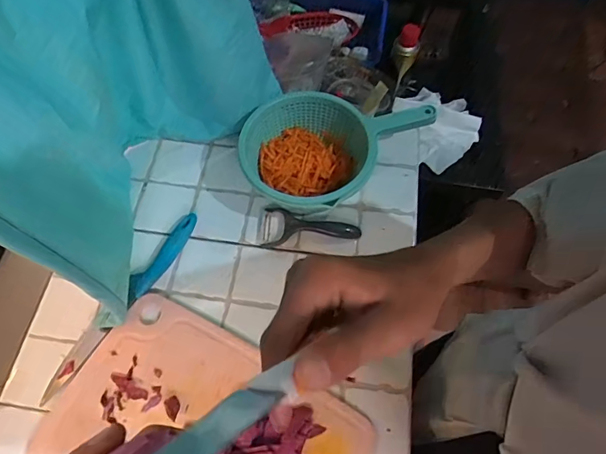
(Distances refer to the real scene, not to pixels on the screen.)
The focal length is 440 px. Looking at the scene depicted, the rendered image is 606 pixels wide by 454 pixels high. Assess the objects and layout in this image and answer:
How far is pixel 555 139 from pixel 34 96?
1632mm

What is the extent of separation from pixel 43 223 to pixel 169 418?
10.97 inches

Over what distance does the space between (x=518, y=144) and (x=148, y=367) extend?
51.21 inches

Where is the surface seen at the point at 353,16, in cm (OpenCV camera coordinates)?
(12.5, -52.2, 108.2)

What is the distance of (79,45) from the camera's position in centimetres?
38.2

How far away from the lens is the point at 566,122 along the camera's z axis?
5.110ft

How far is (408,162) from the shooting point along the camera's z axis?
69.5 cm

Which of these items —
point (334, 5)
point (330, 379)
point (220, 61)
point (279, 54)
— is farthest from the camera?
point (334, 5)

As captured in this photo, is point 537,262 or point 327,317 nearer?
point 327,317

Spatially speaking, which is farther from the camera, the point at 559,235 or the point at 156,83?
the point at 156,83

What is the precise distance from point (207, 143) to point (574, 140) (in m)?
1.45

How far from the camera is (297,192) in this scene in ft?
2.10

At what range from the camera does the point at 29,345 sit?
1.861 ft

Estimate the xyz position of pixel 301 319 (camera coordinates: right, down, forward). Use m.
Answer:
(-0.001, 0.046, 0.217)

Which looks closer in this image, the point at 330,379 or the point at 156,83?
the point at 330,379

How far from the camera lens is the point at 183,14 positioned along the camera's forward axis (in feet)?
1.60

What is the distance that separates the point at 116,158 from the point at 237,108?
0.20 meters

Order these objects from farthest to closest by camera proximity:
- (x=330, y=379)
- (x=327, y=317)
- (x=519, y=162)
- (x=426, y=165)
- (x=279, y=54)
1. (x=519, y=162)
2. (x=426, y=165)
3. (x=279, y=54)
4. (x=327, y=317)
5. (x=330, y=379)

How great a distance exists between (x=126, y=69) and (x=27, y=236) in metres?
0.32

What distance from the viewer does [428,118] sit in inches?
24.68

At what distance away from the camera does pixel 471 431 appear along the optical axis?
1.560 feet

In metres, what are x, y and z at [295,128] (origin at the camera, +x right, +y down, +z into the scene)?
(-0.012, -0.151, 0.674)

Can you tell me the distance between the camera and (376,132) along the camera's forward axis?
2.104 feet
